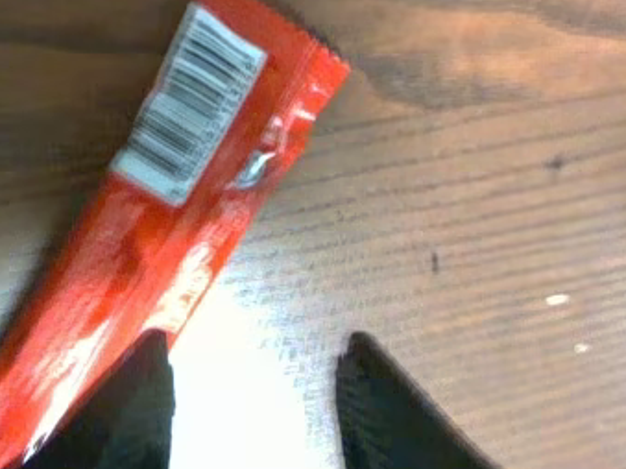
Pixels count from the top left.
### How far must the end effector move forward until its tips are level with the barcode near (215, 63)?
1.3in.

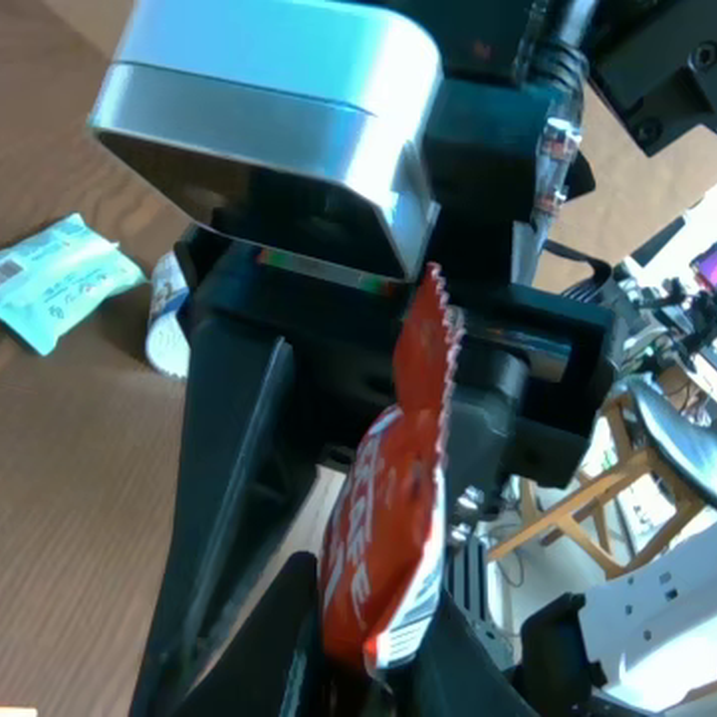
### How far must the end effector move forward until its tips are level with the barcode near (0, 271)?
14.1in.

